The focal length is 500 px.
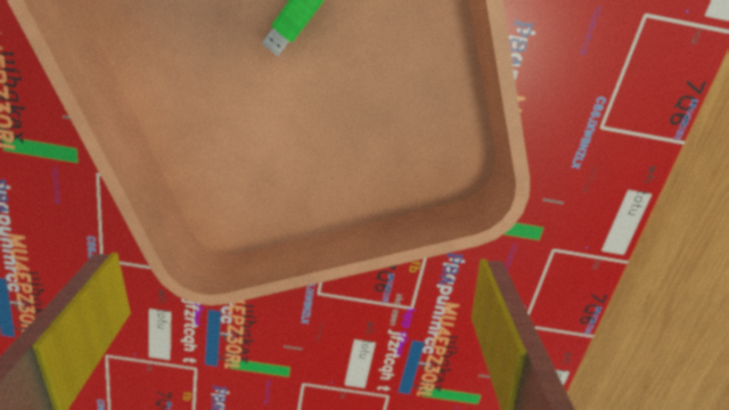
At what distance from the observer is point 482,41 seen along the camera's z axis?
0.938ft

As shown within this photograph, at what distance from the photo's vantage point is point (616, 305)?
1.194 metres

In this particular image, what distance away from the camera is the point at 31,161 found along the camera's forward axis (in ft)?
1.136

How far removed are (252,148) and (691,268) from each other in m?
1.172

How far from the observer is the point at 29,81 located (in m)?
0.323

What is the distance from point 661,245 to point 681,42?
96.0 cm

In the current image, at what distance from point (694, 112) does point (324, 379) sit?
1.121 ft

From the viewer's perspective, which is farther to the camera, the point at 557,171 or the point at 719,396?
the point at 719,396

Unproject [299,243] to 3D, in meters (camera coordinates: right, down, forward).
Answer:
(-0.047, 0.028, 0.361)

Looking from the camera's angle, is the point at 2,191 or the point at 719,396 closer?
the point at 2,191

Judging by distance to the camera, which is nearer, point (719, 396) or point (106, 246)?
point (106, 246)

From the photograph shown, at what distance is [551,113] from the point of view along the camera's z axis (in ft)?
1.075

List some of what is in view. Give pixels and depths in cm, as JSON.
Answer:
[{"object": "USB stick", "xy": [289, 23], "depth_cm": 29.4}, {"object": "bin", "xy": [291, 132], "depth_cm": 33.2}]

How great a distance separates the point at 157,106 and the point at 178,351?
8.18 inches

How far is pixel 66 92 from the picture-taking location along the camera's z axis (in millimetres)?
271

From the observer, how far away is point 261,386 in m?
0.431

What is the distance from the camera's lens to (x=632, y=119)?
1.079 ft

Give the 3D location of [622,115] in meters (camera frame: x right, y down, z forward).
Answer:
(0.169, -0.059, 0.328)
